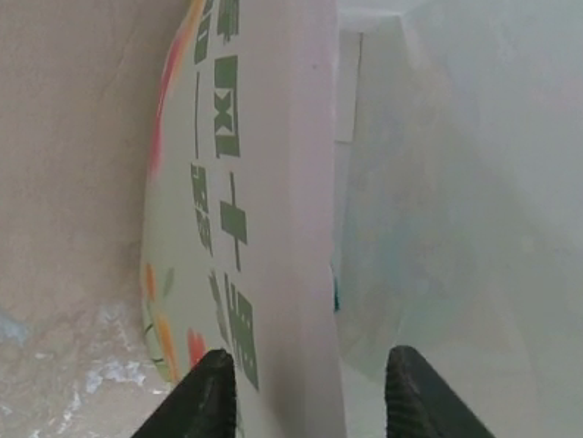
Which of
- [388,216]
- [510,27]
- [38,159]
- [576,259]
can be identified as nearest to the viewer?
[576,259]

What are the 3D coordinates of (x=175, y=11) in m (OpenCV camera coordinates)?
(-0.065, -0.116, 0.314)

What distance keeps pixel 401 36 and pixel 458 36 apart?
1.78 inches

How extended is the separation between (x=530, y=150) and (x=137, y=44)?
0.208m

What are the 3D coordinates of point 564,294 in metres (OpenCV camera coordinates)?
(0.107, 0.029, 0.223)

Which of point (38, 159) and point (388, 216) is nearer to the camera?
point (38, 159)

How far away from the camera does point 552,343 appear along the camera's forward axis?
223 millimetres

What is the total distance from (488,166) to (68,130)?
0.693ft

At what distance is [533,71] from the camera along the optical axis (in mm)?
237

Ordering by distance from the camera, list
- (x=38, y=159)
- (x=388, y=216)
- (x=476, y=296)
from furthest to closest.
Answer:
(x=388, y=216), (x=38, y=159), (x=476, y=296)

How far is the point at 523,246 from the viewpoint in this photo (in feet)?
0.803

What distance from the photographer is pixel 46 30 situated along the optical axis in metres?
0.288

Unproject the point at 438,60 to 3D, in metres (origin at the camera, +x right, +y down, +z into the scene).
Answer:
(0.076, -0.082, 0.290)

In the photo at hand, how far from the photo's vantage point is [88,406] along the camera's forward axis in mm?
308

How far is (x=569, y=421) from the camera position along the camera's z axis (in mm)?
205

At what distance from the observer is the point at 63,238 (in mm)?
298

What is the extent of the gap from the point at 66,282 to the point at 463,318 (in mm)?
199

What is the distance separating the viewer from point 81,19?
11.60 inches

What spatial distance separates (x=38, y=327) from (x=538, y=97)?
0.262 metres

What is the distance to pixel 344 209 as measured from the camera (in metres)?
0.364

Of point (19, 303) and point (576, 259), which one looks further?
point (19, 303)

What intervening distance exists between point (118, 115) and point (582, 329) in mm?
241

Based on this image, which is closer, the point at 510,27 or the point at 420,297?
the point at 510,27
